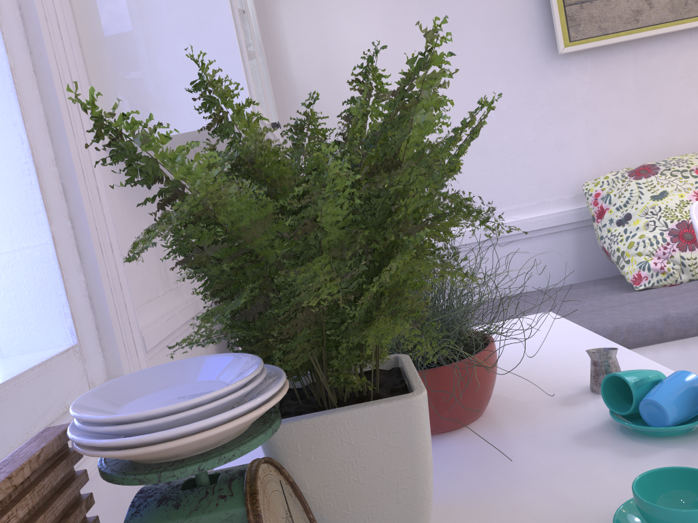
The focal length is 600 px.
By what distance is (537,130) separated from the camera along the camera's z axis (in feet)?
8.16

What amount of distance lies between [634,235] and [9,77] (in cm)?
196

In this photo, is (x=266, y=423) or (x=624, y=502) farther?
(x=624, y=502)

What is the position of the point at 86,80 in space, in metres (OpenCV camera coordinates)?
(-0.65, -0.45, 1.50)

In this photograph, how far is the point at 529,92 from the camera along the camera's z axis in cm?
247

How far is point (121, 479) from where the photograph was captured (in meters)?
0.41

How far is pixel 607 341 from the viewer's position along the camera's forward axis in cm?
117

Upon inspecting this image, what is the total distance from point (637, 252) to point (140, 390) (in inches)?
78.9

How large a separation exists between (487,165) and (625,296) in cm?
78

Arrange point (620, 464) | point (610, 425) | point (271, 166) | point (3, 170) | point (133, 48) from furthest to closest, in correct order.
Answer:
point (133, 48) > point (3, 170) > point (610, 425) > point (620, 464) > point (271, 166)

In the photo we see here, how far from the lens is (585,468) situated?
71 centimetres

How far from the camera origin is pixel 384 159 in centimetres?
46

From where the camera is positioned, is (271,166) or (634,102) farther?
(634,102)

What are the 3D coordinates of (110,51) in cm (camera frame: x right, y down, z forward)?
(-60, -52, 151)

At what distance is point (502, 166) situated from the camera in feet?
8.19

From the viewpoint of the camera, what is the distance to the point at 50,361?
1.13 m

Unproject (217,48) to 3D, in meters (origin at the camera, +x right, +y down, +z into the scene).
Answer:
(-0.33, -0.53, 1.51)

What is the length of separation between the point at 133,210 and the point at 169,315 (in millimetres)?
309

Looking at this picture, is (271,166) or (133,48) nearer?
(271,166)

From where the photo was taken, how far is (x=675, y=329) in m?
1.78

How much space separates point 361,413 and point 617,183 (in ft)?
6.78

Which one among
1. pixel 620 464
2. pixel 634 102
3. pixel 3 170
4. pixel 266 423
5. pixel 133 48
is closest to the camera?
pixel 266 423

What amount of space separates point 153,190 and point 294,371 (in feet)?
4.69
